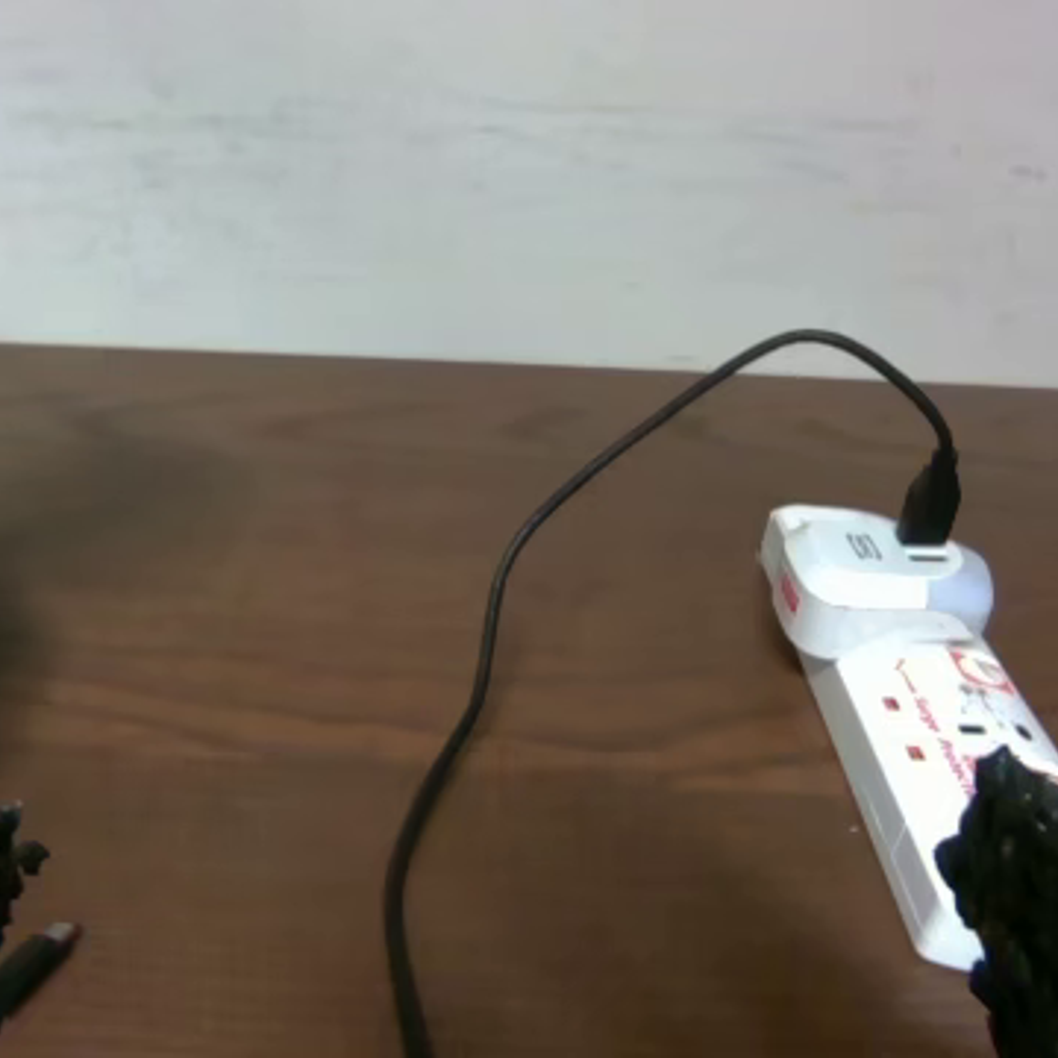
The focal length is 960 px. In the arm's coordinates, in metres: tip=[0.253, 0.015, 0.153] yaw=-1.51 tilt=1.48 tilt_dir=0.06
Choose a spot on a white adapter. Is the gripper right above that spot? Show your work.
White adapter: pixel (883, 603)
Going straight down, the gripper lands: below the picture
Error right in the picture ≈ 0.150 m
Error up in the picture ≈ 0.214 m
Picture right, in the arm's axes = (cos(yaw), sin(yaw)) = (cos(-1.51), sin(-1.51)) = (0.061, -0.998)
Picture up, in the arm's axes = (-sin(yaw), cos(yaw)) = (0.998, 0.061)
Move = error right * picture right + error up * picture up = 0.150 * (0.061, -0.998) + 0.214 * (0.998, 0.061) = (0.223, -0.137) m
Goal = tip + move = (0.253, 0.015) + (0.223, -0.137) = (0.476, -0.122) m
Length of the move = sqrt(0.223^2 + (-0.137)^2) = 0.262 m
Lined up (within 0.02 m)? 0.262 >= 0.02, so no
